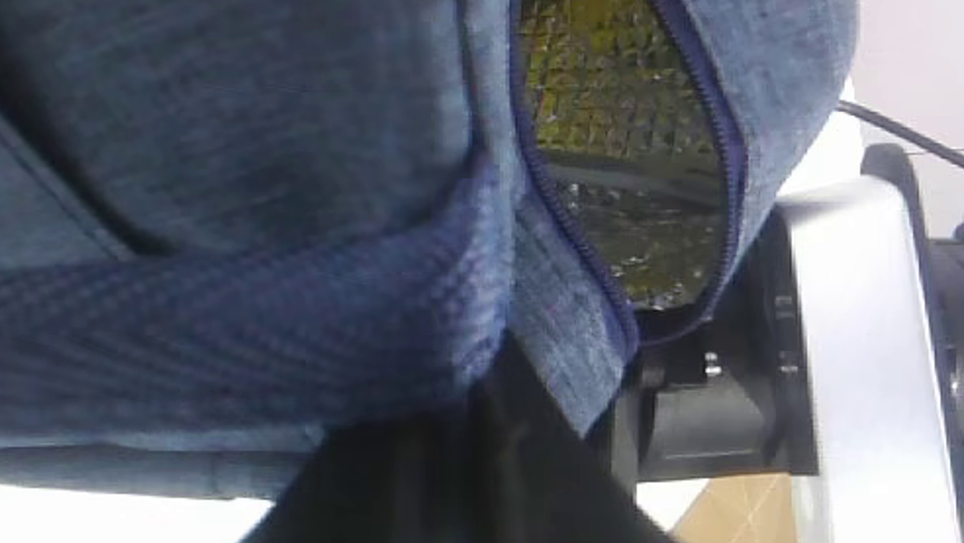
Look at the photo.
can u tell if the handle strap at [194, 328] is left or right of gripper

Left.

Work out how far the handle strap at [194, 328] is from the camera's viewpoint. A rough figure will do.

9 centimetres.

